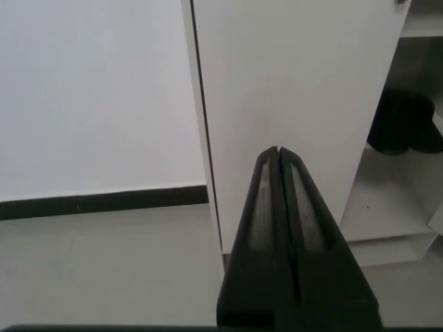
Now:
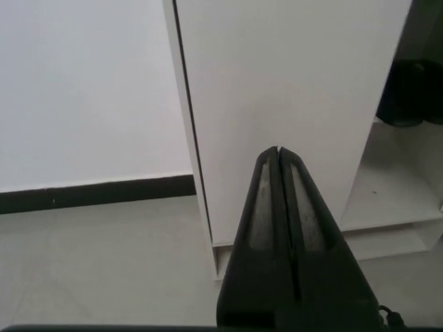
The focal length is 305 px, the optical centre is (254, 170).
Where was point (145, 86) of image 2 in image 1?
[165, 109]
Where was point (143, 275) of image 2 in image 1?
[159, 277]
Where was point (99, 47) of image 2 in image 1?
[127, 76]
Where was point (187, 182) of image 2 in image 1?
[200, 191]
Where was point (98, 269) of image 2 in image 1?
[119, 270]
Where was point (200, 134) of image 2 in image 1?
[217, 163]
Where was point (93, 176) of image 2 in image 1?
[115, 186]
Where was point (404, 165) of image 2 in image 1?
[397, 182]
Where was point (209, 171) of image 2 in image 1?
[224, 191]
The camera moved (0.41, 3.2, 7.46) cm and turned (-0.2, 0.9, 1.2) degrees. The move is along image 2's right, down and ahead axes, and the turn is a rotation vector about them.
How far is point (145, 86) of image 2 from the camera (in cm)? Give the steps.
In image 1: (165, 109)
Lens distortion: small
Corrected for the turn = (165, 109) rotated by (0.2, -0.9, -1.2) degrees = (158, 110)
Disparity in y = 110 - 86 = 24 px
Pixels from centre = 110 - 170 = -60 px
Depth = (focal length × move down - pixels from centre × move ahead) / disparity = (305 × 3.2 - (-60) × 7.46) / 24 = (976 - (-447.6)) / 24 = 1423.6 / 24 = 59.3 cm
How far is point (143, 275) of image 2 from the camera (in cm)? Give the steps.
In image 1: (159, 277)
Lens distortion: small
Corrected for the turn = (159, 277) rotated by (0.2, -0.9, -1.2) degrees = (156, 278)
Disparity in x = 156 - 143 = 13 px
Pixels from centre = 156 - 254 = -98 px
Depth = (focal length × move right - pixels from centre × move ahead) / disparity = (305 × 0.41 - (-98) × 7.46) / 13 = (125.05 - (-731.08)) / 13 = 856.13 / 13 = 65.9 cm
